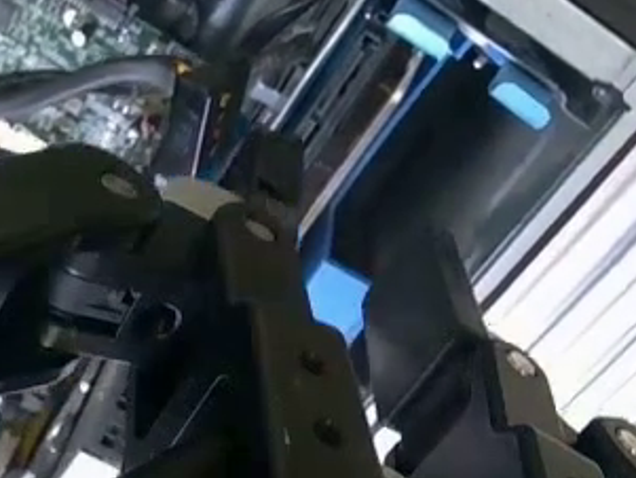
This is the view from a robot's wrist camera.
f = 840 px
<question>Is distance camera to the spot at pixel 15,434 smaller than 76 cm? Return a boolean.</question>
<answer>true</answer>
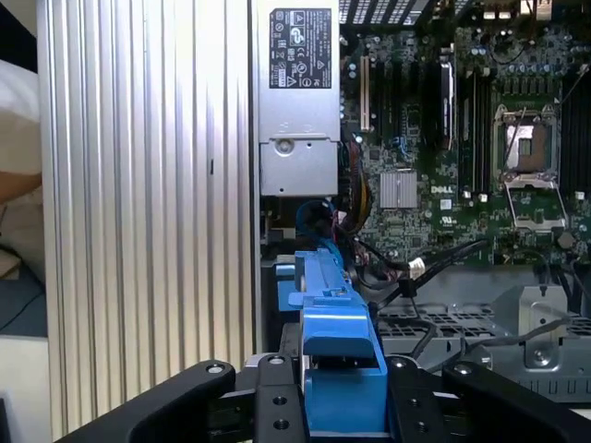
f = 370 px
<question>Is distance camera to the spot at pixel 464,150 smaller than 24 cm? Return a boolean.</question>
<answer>false</answer>
